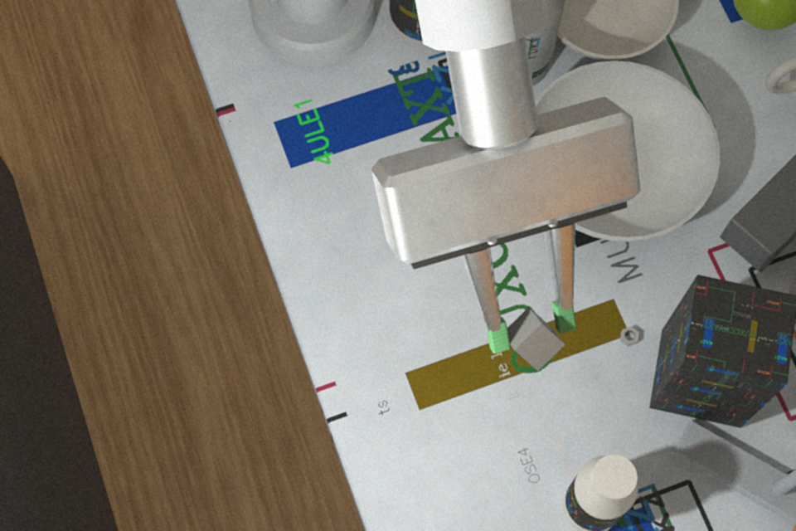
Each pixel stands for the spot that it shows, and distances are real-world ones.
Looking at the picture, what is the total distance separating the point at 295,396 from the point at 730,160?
75.1 centimetres

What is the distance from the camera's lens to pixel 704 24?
1.145 metres

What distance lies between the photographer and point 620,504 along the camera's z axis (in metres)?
0.913

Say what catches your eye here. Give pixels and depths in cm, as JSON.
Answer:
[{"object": "bottle", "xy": [600, 493], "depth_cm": 89.7}, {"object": "box", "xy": [724, 352], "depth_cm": 91.0}]

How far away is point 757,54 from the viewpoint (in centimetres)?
113.6

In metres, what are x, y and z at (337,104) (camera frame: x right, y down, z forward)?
(-0.050, -0.134, 1.115)

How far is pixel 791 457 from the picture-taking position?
3.329 ft

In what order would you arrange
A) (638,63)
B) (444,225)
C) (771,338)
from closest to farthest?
(444,225), (771,338), (638,63)

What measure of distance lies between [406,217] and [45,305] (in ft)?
3.539

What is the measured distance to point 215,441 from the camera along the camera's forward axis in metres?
1.662

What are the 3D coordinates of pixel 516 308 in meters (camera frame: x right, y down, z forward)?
(0.094, 0.034, 1.054)

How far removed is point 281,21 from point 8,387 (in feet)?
1.386

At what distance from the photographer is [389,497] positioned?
100.1 centimetres

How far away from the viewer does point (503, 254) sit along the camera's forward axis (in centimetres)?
107.0

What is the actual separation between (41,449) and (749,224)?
0.691 metres

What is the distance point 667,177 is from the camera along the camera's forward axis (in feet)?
3.575

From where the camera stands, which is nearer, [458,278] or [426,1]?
[426,1]

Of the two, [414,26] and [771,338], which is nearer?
[771,338]
